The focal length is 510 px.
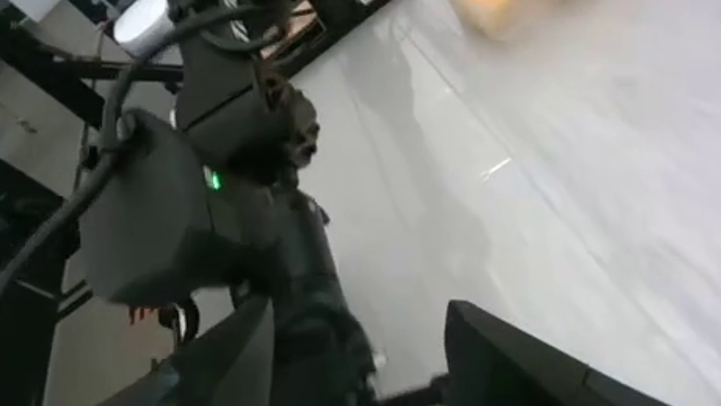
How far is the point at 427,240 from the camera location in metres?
0.483

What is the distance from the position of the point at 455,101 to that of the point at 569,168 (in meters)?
0.162

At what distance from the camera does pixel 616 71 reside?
482 mm

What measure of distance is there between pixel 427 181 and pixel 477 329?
0.439 meters

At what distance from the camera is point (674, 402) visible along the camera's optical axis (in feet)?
1.055

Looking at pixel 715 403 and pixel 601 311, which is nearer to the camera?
pixel 715 403

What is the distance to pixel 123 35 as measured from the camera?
2.402 meters

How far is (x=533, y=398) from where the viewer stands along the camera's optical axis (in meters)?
0.072

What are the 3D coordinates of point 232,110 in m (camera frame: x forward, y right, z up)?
(0.275, -0.070, 0.050)

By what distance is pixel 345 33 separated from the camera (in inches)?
30.13

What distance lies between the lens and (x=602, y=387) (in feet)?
0.230

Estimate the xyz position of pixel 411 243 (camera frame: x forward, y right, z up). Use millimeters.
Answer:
(491, 48, -39)

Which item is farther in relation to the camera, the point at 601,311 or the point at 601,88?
the point at 601,88

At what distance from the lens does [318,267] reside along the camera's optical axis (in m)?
0.254

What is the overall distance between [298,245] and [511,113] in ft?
1.105

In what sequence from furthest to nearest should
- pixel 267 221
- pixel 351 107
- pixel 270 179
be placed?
1. pixel 351 107
2. pixel 270 179
3. pixel 267 221

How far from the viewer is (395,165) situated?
560mm

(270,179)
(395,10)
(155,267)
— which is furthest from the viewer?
(395,10)

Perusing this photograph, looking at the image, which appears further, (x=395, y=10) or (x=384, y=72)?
(x=395, y=10)

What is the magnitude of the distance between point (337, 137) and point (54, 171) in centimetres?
351.4

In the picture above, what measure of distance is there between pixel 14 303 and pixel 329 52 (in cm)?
235.2

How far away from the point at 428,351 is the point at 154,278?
0.945 ft

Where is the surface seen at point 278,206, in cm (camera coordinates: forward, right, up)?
(26.0, -4.3, -0.2)
